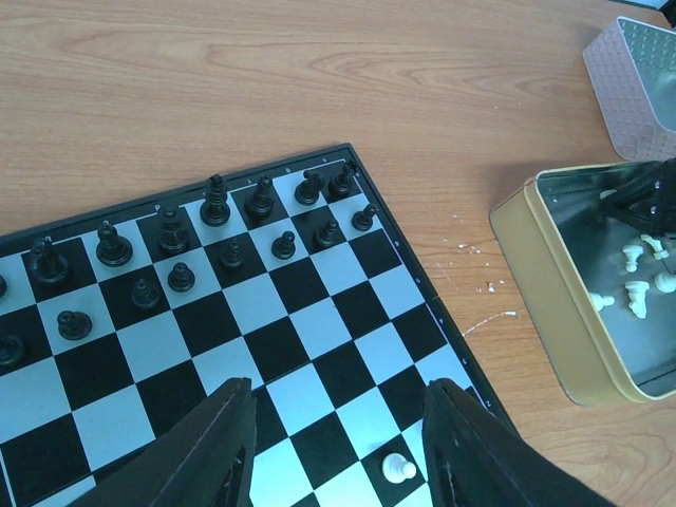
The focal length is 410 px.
Prompt: To grasp the white pawn @ (397, 467), what opening width is needed? In millimeters, please. Return JSON.
Response: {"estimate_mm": 18}

Prompt: depth from camera for the white pawn @ (397, 467)
In millimeters, please. Return JSON.
Response: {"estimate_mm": 241}

